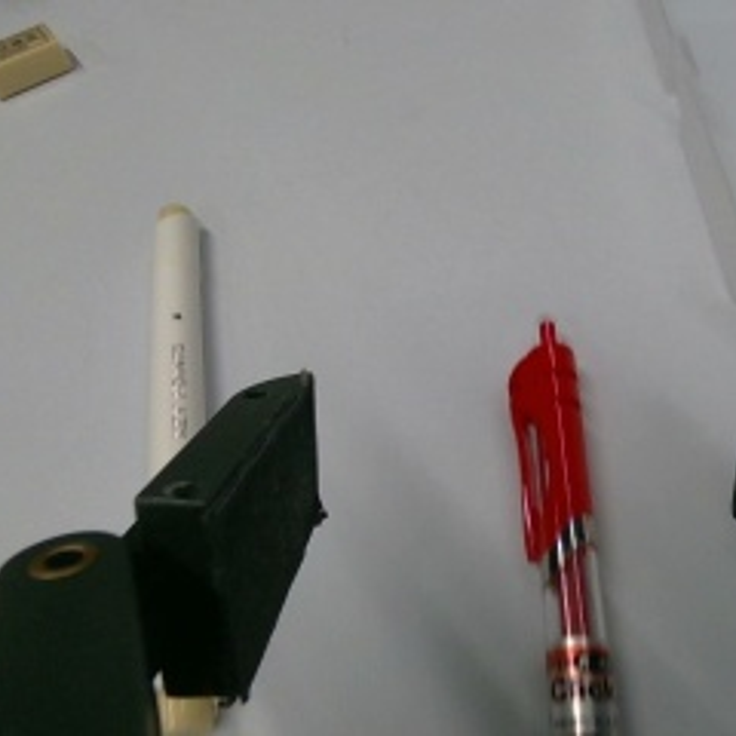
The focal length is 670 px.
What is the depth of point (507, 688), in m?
0.12
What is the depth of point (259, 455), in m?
0.08
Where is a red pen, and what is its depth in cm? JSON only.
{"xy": [541, 387], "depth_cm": 15.5}
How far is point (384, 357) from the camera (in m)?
0.17
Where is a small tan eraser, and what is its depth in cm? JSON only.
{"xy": [23, 59], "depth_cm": 26.5}
